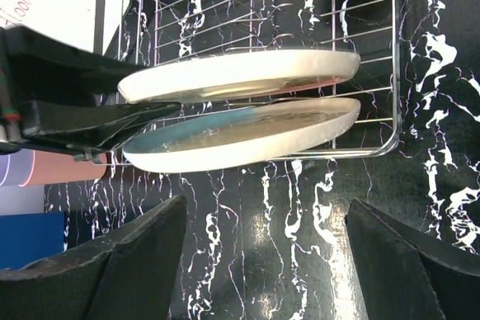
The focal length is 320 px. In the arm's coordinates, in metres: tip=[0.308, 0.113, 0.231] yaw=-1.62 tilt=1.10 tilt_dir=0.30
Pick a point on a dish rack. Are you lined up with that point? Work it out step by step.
Dish rack: at (208, 1)
Going straight down, the gripper lands at: (387, 201)
Offset right in the image ≈ -0.242 m
Offset up in the image ≈ 0.302 m
Image right, in the arm's axes = (cos(yaw), sin(yaw)) = (cos(-1.62), sin(-1.62)) = (-0.049, -0.999)
Image up, in the arm's axes = (-sin(yaw), cos(yaw)) = (0.999, -0.049)
Move = offset right × image right + offset up × image up = -0.242 × (-0.049, -0.999) + 0.302 × (0.999, -0.049) = (0.314, 0.227) m
Target = tip + move = (0.308, 0.113) + (0.314, 0.227) = (0.622, 0.340) m
Distance to move = √(0.314² + 0.227²) = 0.387 m
Lined up (within 0.02 m)? 0.387 ≥ 0.02, so no
